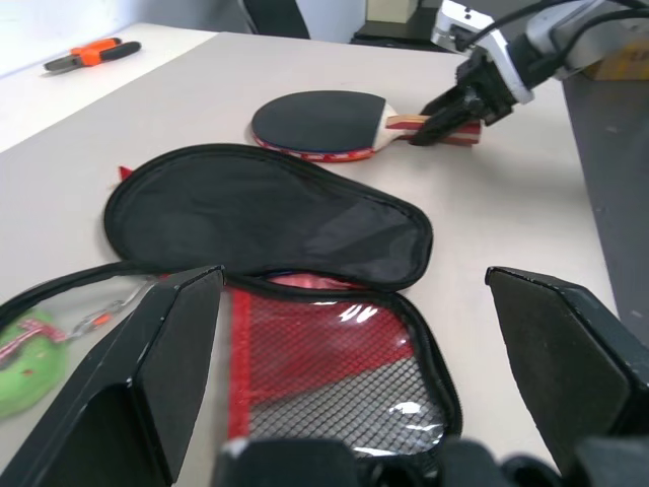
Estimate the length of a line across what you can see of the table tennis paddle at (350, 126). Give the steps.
Actual size ~ 18.7 cm
Endpoints: (251, 126), (420, 126)
Size in pixels = 420 - 251 = 169 px
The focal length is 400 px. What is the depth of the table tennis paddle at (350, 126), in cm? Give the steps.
Depth = focal length * actual size / size in pixels = 400 * 18.7 / 169 = 44.3 cm
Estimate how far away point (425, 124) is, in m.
0.412
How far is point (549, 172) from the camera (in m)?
0.382
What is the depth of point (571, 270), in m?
0.290
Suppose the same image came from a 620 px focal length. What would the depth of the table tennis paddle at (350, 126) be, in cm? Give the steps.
Depth = focal length * actual size / size in pixels = 620 * 18.7 / 169 = 68.6 cm
